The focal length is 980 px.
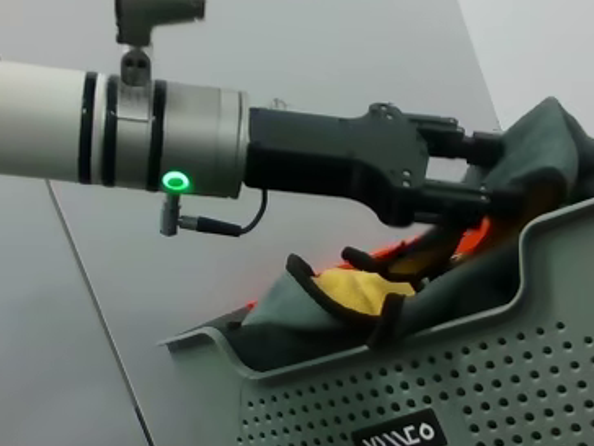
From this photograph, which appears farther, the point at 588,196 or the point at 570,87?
the point at 570,87

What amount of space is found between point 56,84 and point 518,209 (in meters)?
0.232

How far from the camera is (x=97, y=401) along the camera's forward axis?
713mm

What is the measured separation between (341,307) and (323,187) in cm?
11.1

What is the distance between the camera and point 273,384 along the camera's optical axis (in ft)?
1.842

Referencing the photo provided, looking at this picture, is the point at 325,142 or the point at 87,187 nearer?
the point at 325,142

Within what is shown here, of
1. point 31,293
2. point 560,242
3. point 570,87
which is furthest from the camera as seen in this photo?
point 570,87

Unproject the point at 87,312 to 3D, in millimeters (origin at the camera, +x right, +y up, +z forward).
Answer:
(-154, -66, 721)

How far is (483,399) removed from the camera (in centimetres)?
51.2

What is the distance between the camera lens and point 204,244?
0.762 metres

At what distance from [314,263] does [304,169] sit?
0.323 m

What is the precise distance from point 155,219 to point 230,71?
138 millimetres

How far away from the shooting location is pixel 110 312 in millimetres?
727

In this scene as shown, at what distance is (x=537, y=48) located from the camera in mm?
856

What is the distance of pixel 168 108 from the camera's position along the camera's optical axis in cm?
46.7

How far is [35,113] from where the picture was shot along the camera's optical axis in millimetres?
452

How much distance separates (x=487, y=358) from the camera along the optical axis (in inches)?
19.96

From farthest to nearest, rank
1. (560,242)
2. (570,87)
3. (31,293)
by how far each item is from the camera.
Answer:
(570,87) → (31,293) → (560,242)

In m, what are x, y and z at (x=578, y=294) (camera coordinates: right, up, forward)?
(0.136, -0.035, 0.478)

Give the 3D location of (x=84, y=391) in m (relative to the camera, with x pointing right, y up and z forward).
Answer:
(-0.154, -0.122, 0.711)

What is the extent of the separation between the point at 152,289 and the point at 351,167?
30.5 centimetres

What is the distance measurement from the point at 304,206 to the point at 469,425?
31.8 cm

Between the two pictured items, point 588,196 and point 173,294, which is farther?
point 173,294
